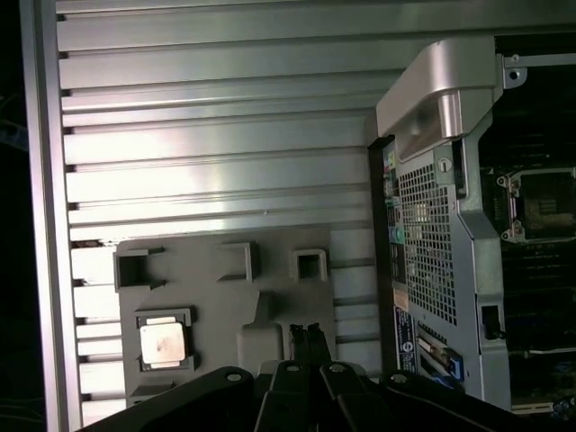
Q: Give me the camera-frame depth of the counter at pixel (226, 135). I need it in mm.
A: about 371 mm
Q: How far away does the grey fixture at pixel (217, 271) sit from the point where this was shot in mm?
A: about 364 mm
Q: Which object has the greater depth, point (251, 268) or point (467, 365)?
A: point (251, 268)
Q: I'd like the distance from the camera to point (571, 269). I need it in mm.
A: about 359 mm
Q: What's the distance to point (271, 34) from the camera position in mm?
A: about 372 mm
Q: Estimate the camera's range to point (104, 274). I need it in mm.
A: about 368 mm
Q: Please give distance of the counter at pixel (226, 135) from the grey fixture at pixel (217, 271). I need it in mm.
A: about 141 mm
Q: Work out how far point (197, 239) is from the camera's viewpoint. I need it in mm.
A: about 364 mm
